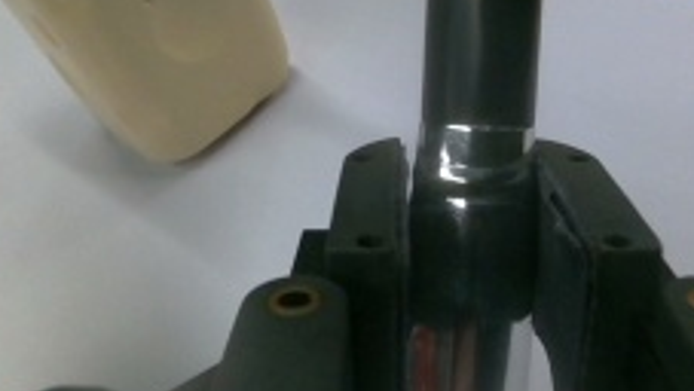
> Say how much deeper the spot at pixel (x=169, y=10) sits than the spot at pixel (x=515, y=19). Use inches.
6.8 in.
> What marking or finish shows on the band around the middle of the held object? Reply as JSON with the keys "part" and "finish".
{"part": "band around the middle", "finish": "shiny with bright reflections"}
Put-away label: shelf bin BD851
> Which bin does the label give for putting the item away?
The label gives bin BD851.
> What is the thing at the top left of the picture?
It is a cream-coloured object with rounded corners, only partly in view.
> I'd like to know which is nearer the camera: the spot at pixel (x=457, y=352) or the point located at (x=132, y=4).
The spot at pixel (x=457, y=352).
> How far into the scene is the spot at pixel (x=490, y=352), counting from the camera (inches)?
3.1 in.
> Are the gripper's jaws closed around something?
Yes, they are.
